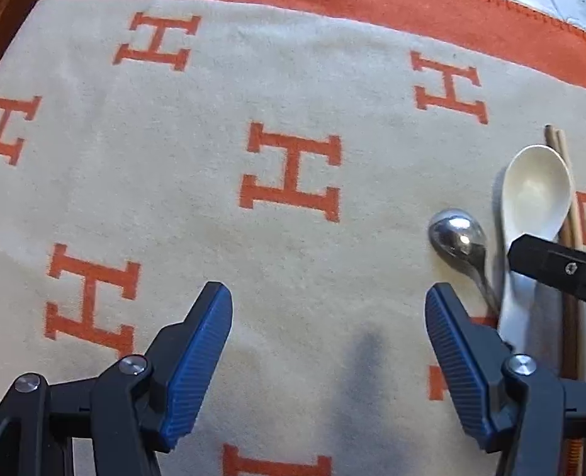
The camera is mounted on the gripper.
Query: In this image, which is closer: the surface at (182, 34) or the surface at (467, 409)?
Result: surface at (467, 409)
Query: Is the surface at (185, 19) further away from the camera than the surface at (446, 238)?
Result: yes
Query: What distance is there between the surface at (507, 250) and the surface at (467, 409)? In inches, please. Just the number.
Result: 4.7
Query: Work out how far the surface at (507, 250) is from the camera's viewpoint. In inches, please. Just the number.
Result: 6.7
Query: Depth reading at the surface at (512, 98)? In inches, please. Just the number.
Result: 7.9
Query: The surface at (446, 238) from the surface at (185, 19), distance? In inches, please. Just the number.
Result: 7.5
